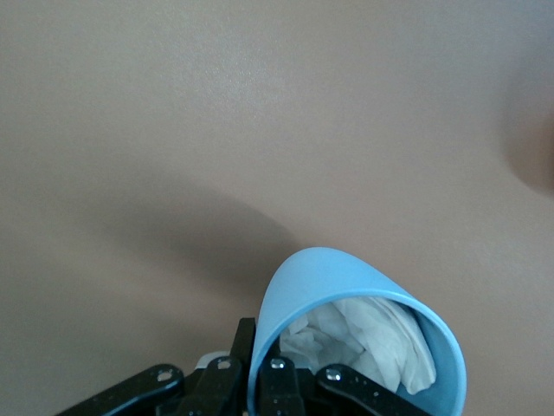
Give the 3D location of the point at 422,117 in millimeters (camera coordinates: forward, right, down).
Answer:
(245, 105, -69)

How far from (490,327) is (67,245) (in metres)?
0.339

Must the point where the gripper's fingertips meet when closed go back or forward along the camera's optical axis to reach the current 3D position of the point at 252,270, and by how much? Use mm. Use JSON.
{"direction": "forward", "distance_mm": 87}

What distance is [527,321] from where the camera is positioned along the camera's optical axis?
0.283 metres

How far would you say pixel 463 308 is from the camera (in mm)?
275

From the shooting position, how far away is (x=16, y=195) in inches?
8.89

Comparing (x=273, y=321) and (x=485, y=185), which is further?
(x=485, y=185)

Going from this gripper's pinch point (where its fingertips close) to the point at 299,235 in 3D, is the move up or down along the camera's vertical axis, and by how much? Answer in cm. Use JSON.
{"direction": "up", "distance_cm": 4.5}

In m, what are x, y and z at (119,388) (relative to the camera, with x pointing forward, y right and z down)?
(0.104, -0.050, 0.055)

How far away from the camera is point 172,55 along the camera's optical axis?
0.726 feet

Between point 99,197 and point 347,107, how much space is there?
0.185 meters

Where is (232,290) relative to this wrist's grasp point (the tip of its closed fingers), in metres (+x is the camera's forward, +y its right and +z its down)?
(0.088, -0.025, -0.003)

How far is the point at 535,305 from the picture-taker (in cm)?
28.1

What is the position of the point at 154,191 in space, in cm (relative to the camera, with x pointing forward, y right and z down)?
(23.5, -8.8, -1.4)

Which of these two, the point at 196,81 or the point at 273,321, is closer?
the point at 273,321

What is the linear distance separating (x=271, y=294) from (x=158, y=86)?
0.159m

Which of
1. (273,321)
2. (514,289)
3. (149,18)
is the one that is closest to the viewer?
(273,321)

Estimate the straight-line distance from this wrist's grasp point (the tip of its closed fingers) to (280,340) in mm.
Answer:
18

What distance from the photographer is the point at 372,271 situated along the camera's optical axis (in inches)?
6.48

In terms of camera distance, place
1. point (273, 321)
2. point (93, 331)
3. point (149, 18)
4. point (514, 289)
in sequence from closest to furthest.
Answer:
point (273, 321)
point (149, 18)
point (93, 331)
point (514, 289)

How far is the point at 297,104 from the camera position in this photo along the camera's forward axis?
0.234 meters

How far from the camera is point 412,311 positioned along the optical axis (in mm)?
147

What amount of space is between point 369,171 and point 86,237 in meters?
0.208

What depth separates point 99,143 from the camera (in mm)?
226

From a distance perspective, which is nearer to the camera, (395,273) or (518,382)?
(395,273)

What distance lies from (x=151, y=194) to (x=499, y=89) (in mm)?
265

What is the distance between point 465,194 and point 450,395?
173 millimetres
